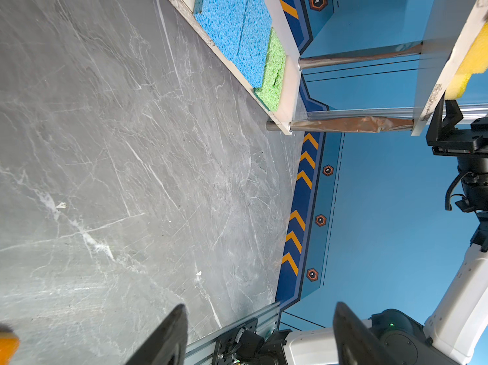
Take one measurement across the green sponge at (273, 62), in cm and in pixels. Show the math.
Real size ≈ 12.3 cm
Opposite edges: (265, 104), (278, 39)
Apparent size = sqrt((278 - 265)^2 + (104 - 39)^2) = 66 px
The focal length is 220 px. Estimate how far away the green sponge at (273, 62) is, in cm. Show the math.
Distance from the camera = focal length * real size / apparent size = 220 * 12.3 / 66 = 41.0 cm
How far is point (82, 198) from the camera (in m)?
0.232
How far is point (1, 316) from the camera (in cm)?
18.9
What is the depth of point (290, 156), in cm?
77.9
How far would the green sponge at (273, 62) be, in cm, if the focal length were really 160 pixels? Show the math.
Distance from the camera = focal length * real size / apparent size = 160 * 12.3 / 66 = 29.8 cm
